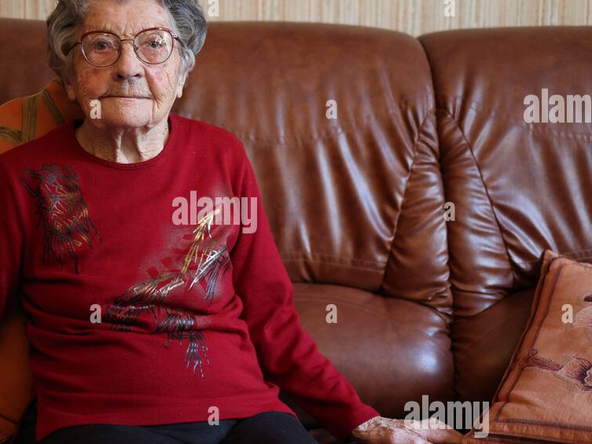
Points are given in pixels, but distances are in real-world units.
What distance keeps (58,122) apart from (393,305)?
82 centimetres

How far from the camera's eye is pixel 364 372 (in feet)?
6.07

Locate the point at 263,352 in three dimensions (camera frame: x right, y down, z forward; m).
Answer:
(-0.06, 0.25, 1.66)

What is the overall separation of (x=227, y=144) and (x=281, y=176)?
0.25m

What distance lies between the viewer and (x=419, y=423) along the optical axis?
5.57 feet

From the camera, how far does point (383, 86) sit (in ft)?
6.56

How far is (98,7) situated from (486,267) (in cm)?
101

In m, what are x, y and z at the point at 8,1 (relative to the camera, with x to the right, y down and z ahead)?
(-0.77, -0.59, 2.27)

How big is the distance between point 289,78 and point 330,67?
98 millimetres

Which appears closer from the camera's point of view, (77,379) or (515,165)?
(77,379)

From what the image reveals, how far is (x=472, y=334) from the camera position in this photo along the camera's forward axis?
1.93 meters

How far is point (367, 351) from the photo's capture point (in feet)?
6.11

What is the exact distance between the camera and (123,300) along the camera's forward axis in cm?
149

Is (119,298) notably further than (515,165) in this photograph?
No

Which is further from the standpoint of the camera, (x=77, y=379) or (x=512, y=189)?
(x=512, y=189)

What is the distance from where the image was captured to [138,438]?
4.52ft

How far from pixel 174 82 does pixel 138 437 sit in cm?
65

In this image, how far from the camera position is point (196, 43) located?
5.58ft

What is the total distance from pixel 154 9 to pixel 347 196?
2.06ft

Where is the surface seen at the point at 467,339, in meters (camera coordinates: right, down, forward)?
(0.37, 0.26, 1.93)

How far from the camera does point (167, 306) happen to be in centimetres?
153
